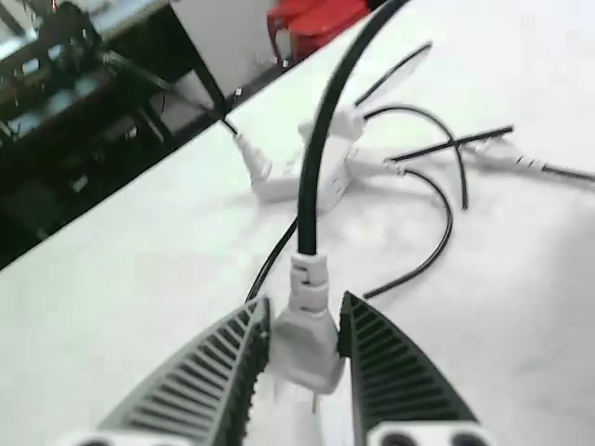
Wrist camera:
> At what distance from the camera does the spot at pixel (x=553, y=312) appear? Report lengths in inches. Reply in plain English.
Around 8.1 inches.
> Work out whether the spot at pixel (x=405, y=299) or the spot at pixel (x=465, y=381) is the more distant one. Reply in plain English.
I think the spot at pixel (x=405, y=299).
> From this vantage point, how far off is the spot at pixel (x=482, y=225)? Report lengths in inches. Reply in plain English.
Maybe 9.8 inches.
> What's the distance from my viewpoint to the spot at pixel (x=276, y=405)? Report lengths in inches. Reply in plain English.
Roughly 8.7 inches from the viewpoint.
> What's the z-distance of the spot at pixel (x=557, y=431) from the camera? Report lengths in inches. Reply in plain English.
It's roughly 6.9 inches from the lens.
> So how far away from us is the spot at pixel (x=564, y=325) in this picture? Report lengths in inches. Reply in plain English.
7.9 inches, roughly.
> Compute the norm of the vector from the spot at pixel (x=482, y=225) to the spot at pixel (x=557, y=431). Report lengths in inches. Reply in plain English.
Estimated: 4.5 inches.
